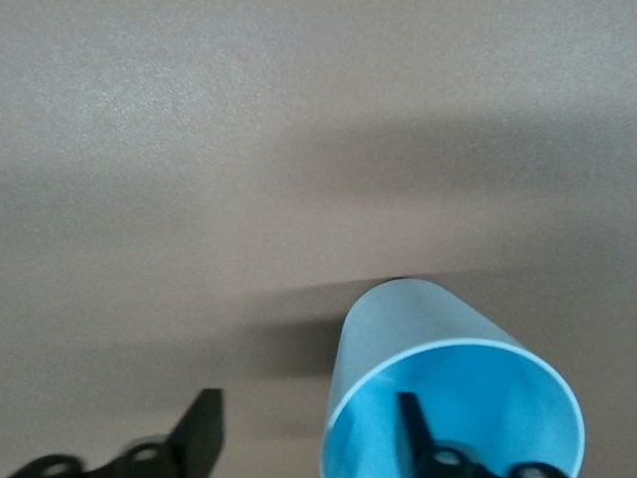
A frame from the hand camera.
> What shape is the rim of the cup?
Round
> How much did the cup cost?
Can't tell from the photo.
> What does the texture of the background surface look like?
It looks mostly smooth and plain, with a fine grainy sheen.
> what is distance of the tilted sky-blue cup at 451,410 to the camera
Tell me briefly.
The depth is 18.7 centimetres.
